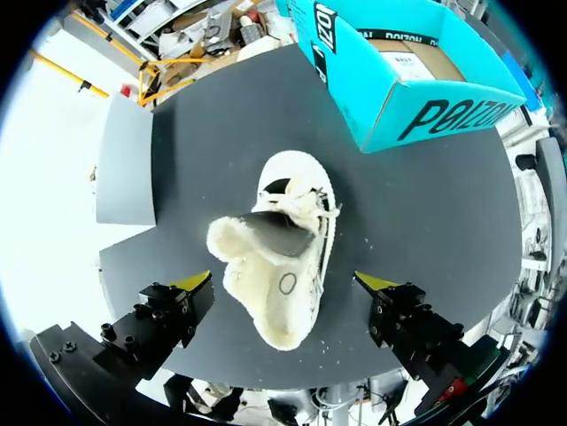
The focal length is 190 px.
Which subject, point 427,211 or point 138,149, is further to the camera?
point 138,149

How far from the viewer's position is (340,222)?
0.811 ft

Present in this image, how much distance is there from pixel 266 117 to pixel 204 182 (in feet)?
0.49

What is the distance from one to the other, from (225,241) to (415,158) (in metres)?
0.28

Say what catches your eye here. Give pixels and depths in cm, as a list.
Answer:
- white fleece-lined shoe [265, 311]: 21.3 cm

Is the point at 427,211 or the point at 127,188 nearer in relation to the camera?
the point at 427,211

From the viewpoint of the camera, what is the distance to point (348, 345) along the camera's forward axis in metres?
0.23

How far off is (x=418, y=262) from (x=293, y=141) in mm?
263

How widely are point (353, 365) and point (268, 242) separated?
286mm

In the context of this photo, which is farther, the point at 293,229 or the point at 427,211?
the point at 427,211

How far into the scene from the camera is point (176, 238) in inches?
11.63

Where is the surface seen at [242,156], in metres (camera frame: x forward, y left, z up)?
(0.281, 0.067, 0.085)

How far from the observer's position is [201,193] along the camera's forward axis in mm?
291

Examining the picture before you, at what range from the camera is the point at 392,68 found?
0.09m

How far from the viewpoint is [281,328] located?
21.8 centimetres

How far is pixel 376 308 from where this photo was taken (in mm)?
76

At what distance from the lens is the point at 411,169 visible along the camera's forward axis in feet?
0.76

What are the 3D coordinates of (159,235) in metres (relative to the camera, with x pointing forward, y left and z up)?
(0.305, 0.246, -0.048)
